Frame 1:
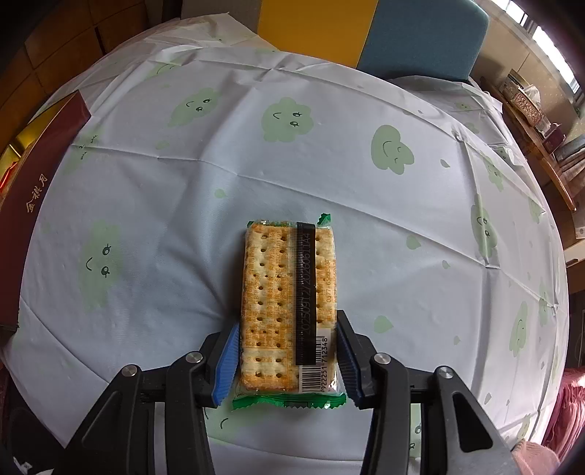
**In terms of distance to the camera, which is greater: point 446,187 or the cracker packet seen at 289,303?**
point 446,187

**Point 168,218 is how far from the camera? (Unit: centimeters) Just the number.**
13.2

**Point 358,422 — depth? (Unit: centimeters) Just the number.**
10.2

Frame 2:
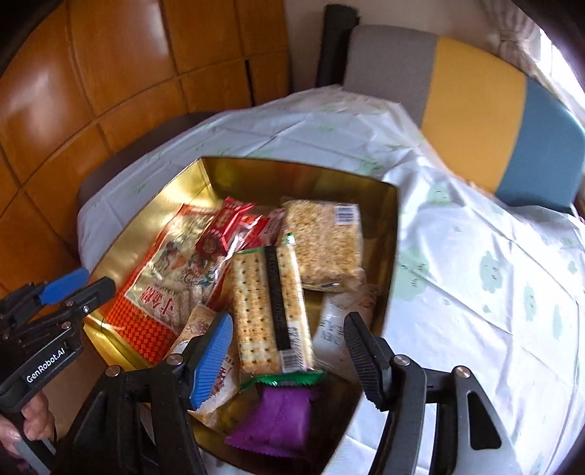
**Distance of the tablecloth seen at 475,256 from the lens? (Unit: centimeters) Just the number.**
21.1

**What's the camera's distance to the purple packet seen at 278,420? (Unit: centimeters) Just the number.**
11.1

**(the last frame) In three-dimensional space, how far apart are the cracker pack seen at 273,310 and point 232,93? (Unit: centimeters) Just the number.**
115.5

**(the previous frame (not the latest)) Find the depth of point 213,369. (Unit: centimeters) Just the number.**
7.0

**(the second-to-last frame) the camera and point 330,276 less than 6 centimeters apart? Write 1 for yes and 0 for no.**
0

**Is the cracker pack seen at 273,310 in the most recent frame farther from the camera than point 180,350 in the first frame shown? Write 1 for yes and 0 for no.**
1

